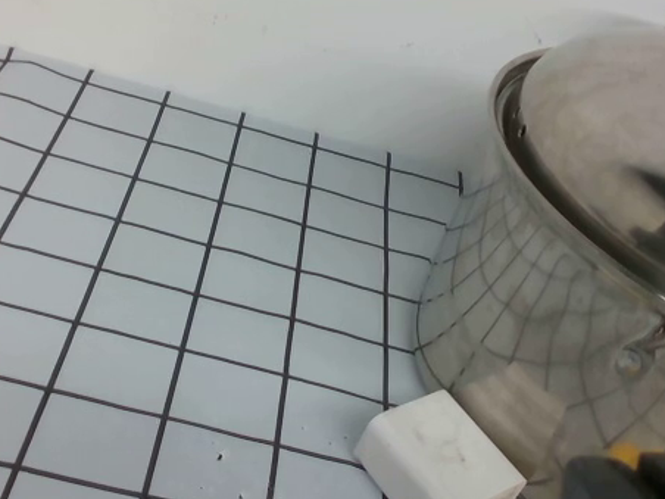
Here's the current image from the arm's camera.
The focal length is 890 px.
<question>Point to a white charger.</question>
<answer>(442,468)</answer>
